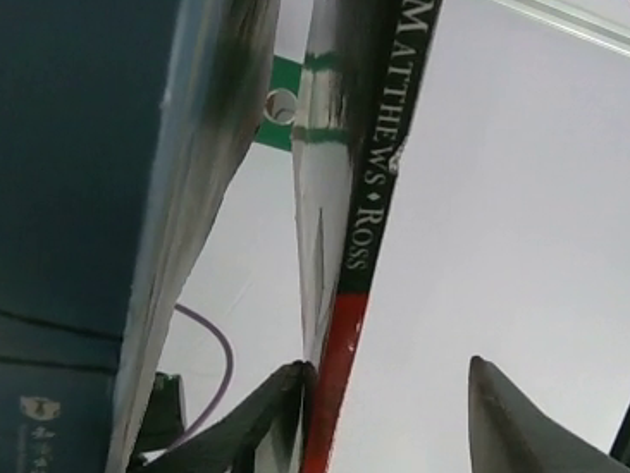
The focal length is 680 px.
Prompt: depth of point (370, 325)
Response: ~0.983 metres

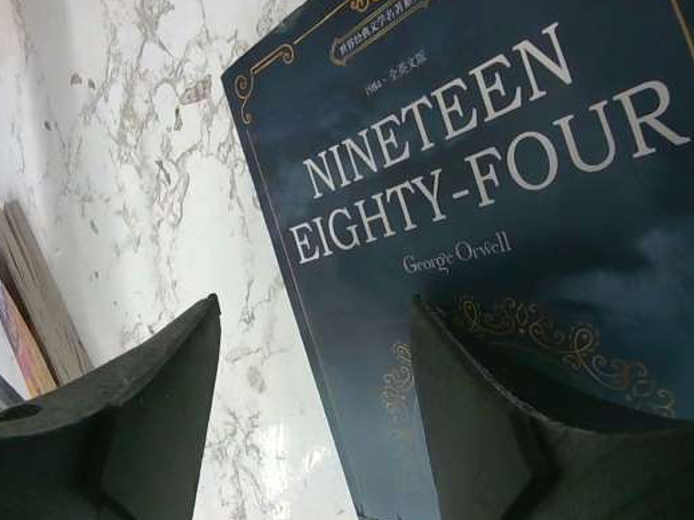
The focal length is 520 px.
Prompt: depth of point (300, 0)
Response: ~0.179 metres

